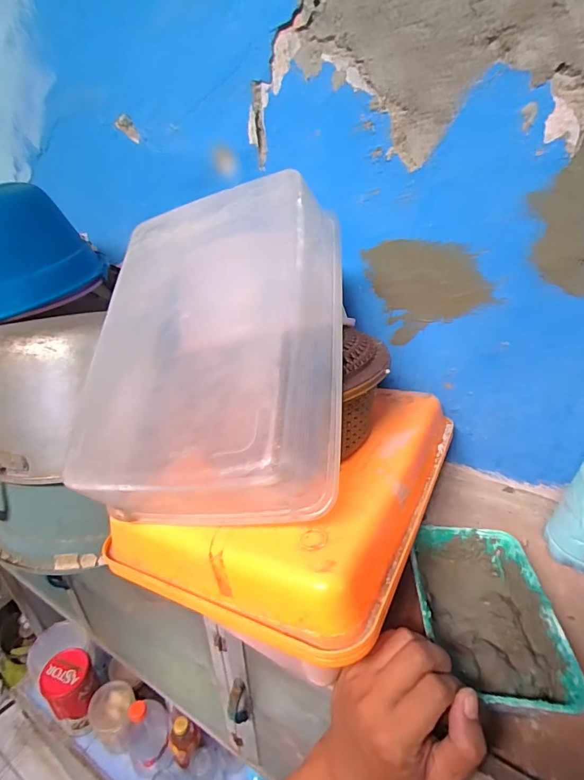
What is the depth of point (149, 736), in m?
0.828
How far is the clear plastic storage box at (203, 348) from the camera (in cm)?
35.1
